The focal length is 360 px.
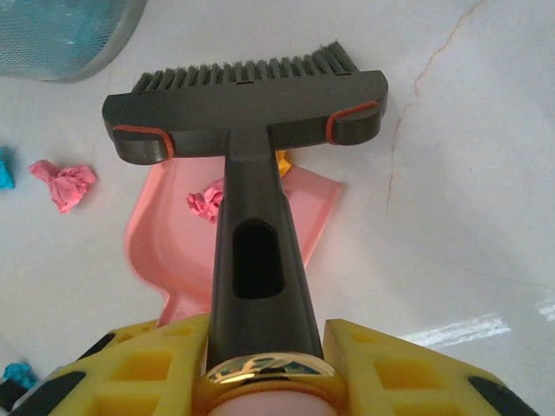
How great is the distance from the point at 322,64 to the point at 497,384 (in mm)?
178

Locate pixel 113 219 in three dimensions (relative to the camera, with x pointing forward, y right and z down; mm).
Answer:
(333, -154, 11)

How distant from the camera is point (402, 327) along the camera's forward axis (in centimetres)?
24.8

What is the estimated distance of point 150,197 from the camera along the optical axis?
0.304 m

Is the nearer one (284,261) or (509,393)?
(509,393)

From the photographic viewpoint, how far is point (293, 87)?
17.5 centimetres

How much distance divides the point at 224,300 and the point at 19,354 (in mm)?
465

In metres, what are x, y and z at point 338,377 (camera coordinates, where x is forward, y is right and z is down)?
(0.063, 0.011, 0.030)

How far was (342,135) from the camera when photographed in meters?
0.154

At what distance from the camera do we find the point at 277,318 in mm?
74

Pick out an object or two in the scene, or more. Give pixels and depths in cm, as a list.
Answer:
- dark brush [246,98]: 17.0 cm

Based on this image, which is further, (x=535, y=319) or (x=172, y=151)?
(x=535, y=319)

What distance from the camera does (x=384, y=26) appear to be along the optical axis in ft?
0.755

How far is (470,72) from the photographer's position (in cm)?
21.6

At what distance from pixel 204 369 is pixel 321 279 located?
0.195m

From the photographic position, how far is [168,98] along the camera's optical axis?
177 mm

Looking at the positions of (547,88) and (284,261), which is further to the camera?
(547,88)

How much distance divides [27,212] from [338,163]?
0.337 meters
